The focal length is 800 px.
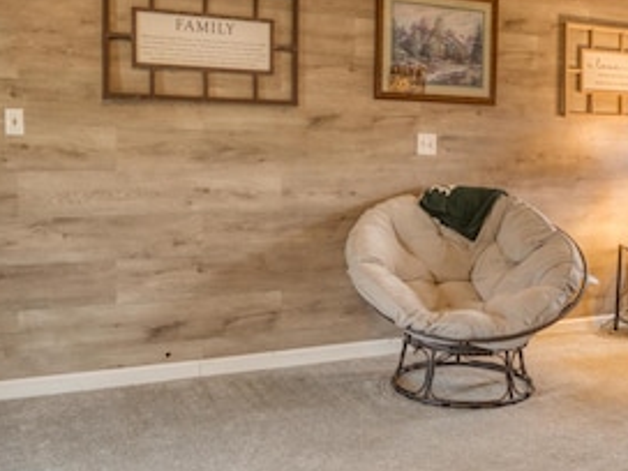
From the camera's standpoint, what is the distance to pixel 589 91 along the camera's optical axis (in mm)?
4983

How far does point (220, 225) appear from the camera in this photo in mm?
4168

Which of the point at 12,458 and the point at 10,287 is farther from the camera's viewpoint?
the point at 10,287

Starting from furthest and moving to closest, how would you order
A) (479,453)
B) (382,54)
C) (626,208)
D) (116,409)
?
(626,208) > (382,54) > (116,409) > (479,453)

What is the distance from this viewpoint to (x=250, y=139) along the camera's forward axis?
13.7 feet

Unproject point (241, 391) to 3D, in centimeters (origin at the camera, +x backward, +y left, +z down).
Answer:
(-392, 32, 71)

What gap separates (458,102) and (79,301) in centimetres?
230

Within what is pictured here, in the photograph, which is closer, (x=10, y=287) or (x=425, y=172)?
(x=10, y=287)

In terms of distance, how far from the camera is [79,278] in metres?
3.97

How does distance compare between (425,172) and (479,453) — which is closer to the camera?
(479,453)

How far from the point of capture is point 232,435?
132 inches

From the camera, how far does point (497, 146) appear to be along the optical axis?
188 inches

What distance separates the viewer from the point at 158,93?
13.1ft

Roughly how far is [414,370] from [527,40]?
2.16 metres

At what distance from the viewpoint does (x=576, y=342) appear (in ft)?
15.3

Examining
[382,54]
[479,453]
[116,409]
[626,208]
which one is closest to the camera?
[479,453]

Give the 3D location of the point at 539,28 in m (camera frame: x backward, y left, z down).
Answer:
(-4.81, -1.42, -1.30)

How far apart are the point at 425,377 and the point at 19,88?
7.49 feet

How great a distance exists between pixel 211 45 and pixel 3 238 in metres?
1.30

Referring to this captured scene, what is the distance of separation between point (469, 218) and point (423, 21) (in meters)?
1.19

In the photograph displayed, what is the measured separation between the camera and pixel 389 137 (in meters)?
4.48

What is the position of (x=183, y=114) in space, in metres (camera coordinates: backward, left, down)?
(-4.06, 0.63, -0.61)

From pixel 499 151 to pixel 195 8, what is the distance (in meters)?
1.98
